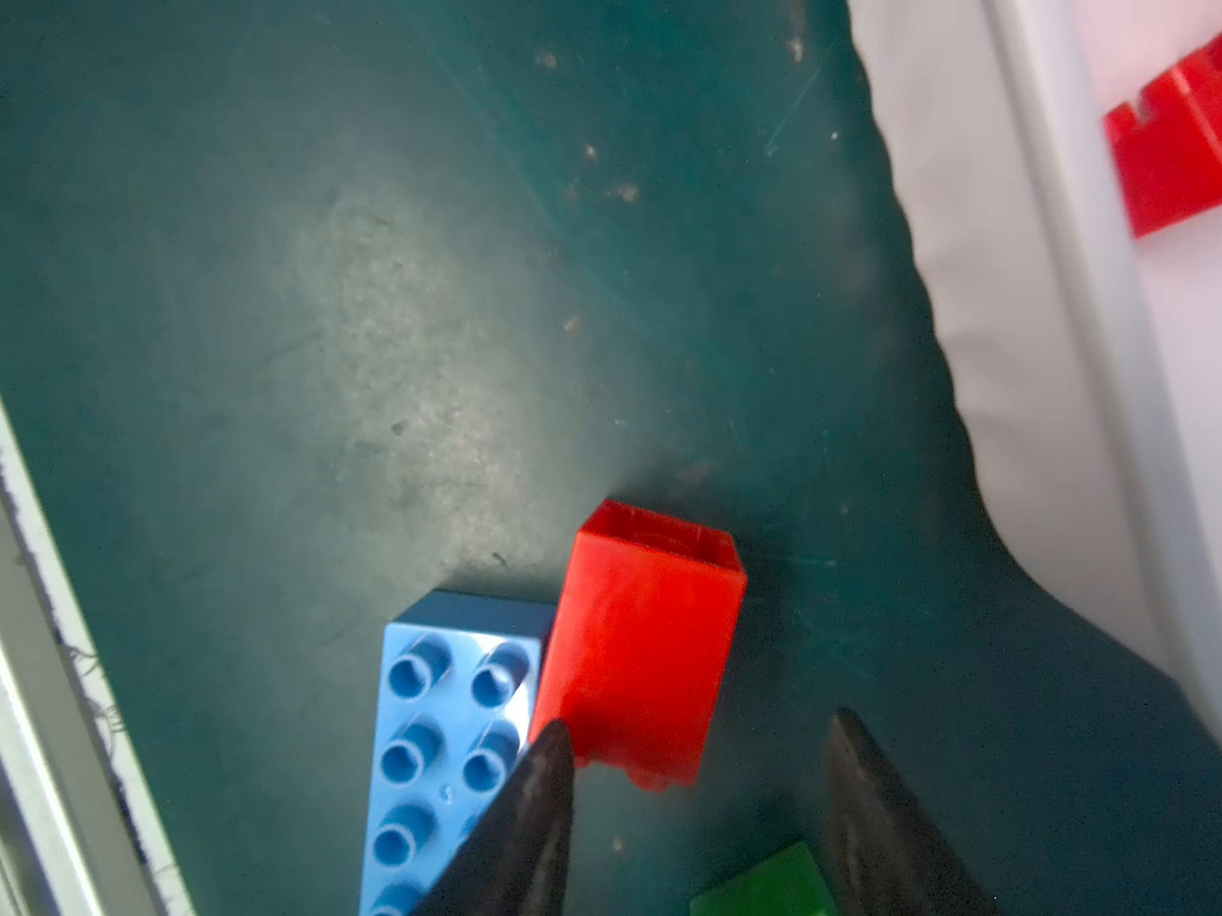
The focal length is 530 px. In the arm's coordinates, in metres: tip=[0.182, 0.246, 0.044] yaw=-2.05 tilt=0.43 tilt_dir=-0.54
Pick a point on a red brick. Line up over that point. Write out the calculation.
Red brick: pixel (641, 644)
Spot straight below the gripper: (684, 735)
Error right in the picture ≈ -0.008 m
Error up in the picture ≈ 0.016 m
Picture right, in the arm's axes = (cos(yaw), sin(yaw)) = (cos(-2.05), sin(-2.05)) = (-0.461, -0.887)
Picture up, in the arm's axes = (-sin(yaw), cos(yaw)) = (0.887, -0.461)
Move = error right × picture right + error up × picture up = -0.008 × (-0.461, -0.887) + 0.016 × (0.887, -0.461) = (0.018, 0.000) m
New position = tip + move = (0.182, 0.246) + (0.018, 0.000) = (0.200, 0.246) m
Length of the move = √(0.018² + 0.000²) = 0.018 m
Lined up to begin with (within 0.02 m)? 0.018 < 0.02, so yes
